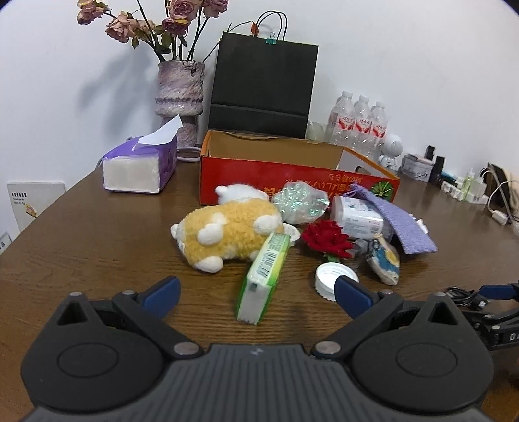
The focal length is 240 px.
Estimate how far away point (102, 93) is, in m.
0.58
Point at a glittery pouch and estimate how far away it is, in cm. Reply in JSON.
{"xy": [299, 202], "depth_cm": 29.7}
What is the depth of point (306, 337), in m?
0.17
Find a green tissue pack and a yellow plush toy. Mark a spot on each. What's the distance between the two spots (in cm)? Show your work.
Green tissue pack: at (264, 272), depth ≈ 15.9 cm
Yellow plush toy: at (226, 230), depth ≈ 21.1 cm
Offset in the image plane ≈ 4.1 cm
Depth offset = 21.1 − 15.9 = 5.2 cm
Straight-line distance = √(offset in the image plane² + depth offset²) = √(4.1² + 5.2²) = 6.6 cm
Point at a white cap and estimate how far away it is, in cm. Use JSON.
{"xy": [328, 276], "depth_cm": 21.3}
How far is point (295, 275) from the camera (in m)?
0.23
